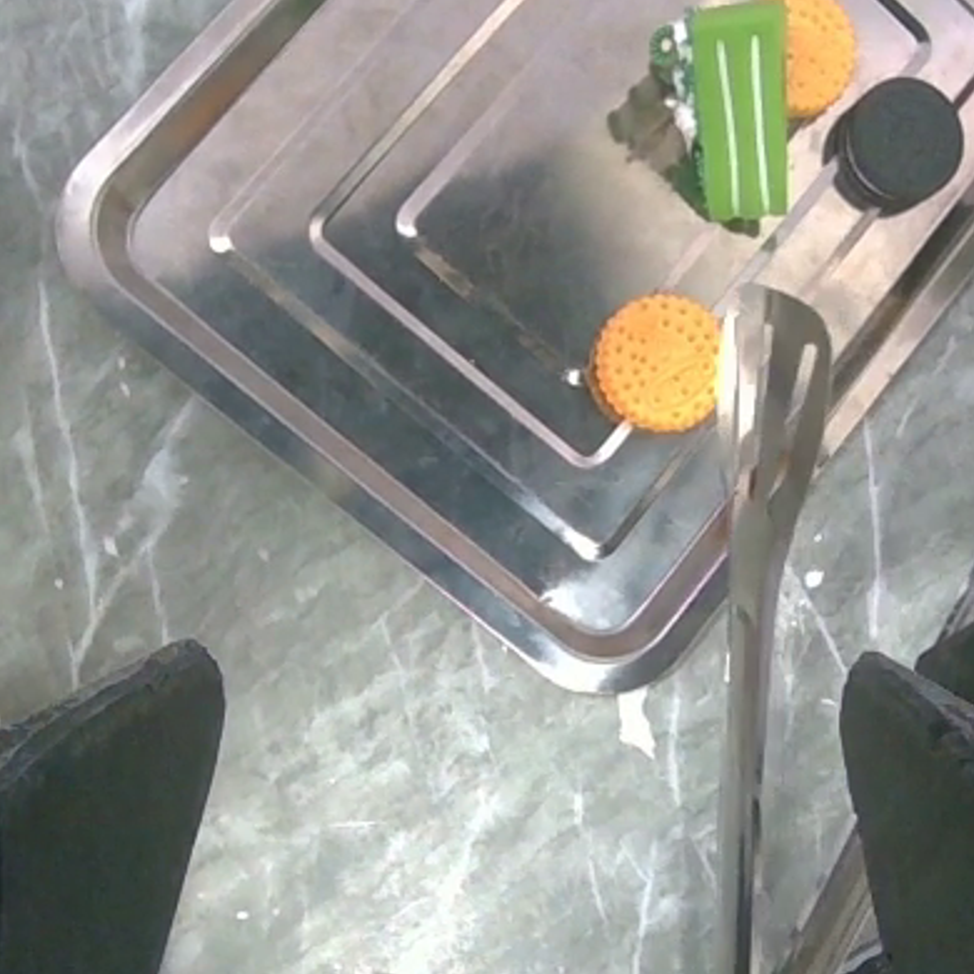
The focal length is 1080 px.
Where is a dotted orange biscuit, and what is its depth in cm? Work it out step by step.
Pixel: (658, 343)
Opposite edges: (649, 430), (660, 293)
Apparent size = √((660 − 649)² + (430 − 293)²) = 137 px
Actual size ≈ 4.9 cm
Depth = focal length × actual size ÷ apparent size = 1080 × 4.9 ÷ 137 = 38.6 cm
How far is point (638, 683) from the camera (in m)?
0.383
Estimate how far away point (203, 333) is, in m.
0.359
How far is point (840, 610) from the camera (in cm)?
40.7
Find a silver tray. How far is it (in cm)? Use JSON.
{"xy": [365, 211], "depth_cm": 37.4}
